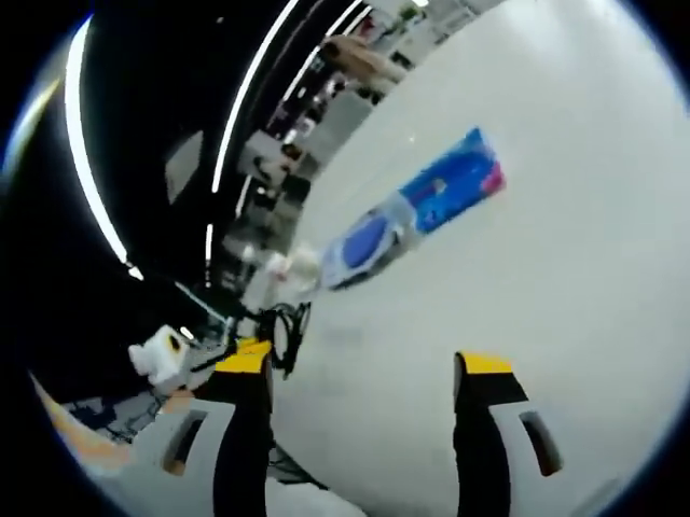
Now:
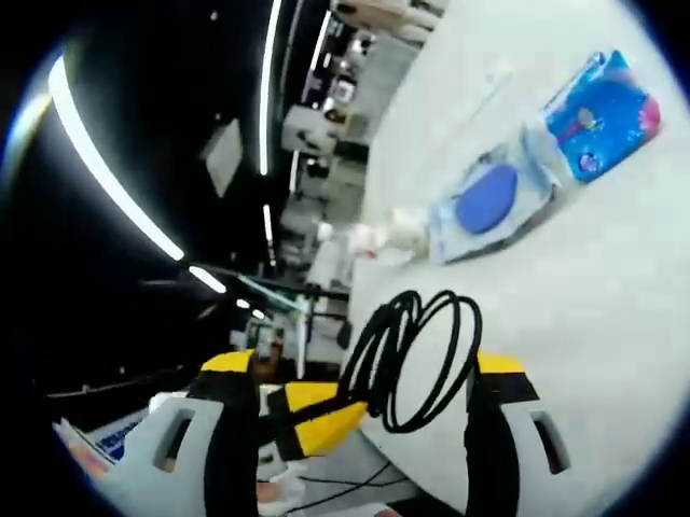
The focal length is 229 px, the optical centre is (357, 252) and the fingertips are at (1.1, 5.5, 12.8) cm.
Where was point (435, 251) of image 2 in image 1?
[324, 278]
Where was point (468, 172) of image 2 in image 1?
[359, 221]
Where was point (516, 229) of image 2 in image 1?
[373, 264]
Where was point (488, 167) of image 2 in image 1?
[372, 218]
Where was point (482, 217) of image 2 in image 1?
[356, 255]
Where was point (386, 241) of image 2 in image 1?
[290, 267]
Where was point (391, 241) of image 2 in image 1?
[294, 267]
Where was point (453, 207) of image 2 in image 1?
[342, 246]
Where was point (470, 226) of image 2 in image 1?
[349, 261]
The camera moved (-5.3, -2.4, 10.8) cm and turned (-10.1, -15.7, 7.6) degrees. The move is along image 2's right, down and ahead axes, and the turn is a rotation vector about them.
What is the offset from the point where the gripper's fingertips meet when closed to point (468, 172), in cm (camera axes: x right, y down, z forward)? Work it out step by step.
Same point in image 1: (359, 221)
Lens distortion: too large to triangulate
Estimated depth ≈ 28.1 cm
Right of the camera ≈ 15.6 cm
Down from the camera ≈ -11.2 cm
Offset = (right, down, depth) - fingertips = (15.6, -11.2, 28.1) - (1.1, 5.5, 12.8) = (14.5, -16.7, 15.3) cm
Between the fingers? no
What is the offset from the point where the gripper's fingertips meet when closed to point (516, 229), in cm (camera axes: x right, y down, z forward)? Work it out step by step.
Same point in image 1: (373, 264)
Lens distortion: too large to triangulate
Estimated depth ≈ 18.3 cm
Right of the camera ≈ 15.6 cm
Down from the camera ≈ -2.2 cm
Offset = (right, down, depth) - fingertips = (15.6, -2.2, 18.3) - (1.1, 5.5, 12.8) = (14.5, -7.7, 5.5) cm
Between the fingers? no
